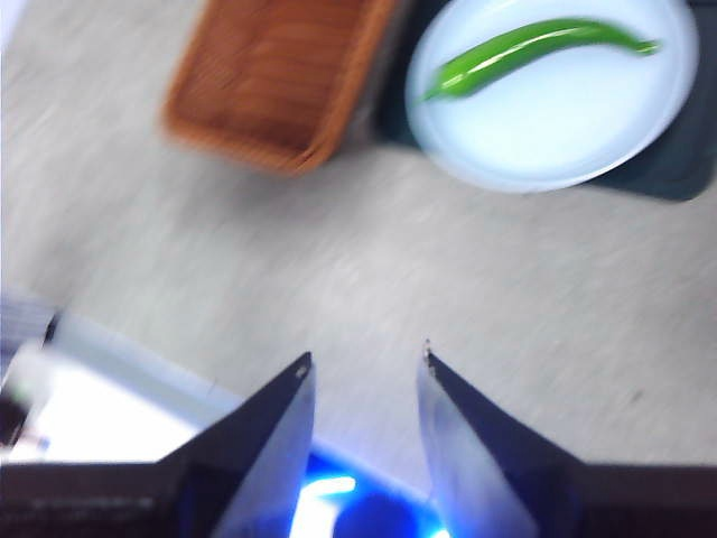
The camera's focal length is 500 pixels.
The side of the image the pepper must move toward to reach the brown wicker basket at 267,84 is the left.
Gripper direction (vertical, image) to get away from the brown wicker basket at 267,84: down.
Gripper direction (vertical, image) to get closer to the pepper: up.
